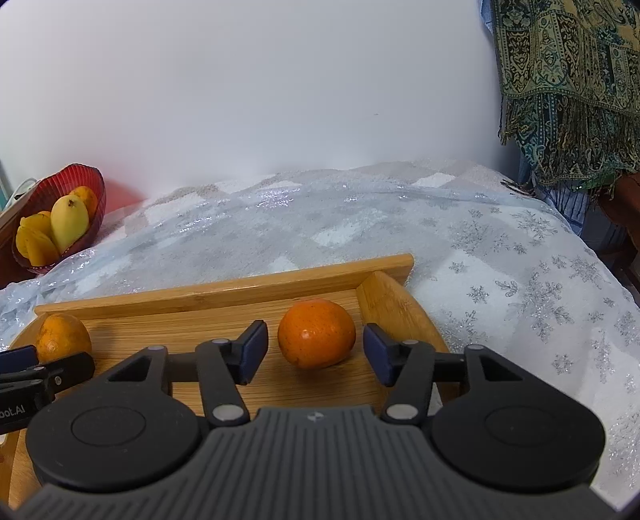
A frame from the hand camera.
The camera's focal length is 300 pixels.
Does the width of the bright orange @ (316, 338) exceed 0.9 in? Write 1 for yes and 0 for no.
1
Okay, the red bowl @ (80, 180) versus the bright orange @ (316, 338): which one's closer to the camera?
The bright orange
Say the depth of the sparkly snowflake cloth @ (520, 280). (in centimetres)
~21 cm
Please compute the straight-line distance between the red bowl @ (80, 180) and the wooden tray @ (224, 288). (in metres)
~0.45 m
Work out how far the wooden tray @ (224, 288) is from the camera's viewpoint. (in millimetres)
~211 mm
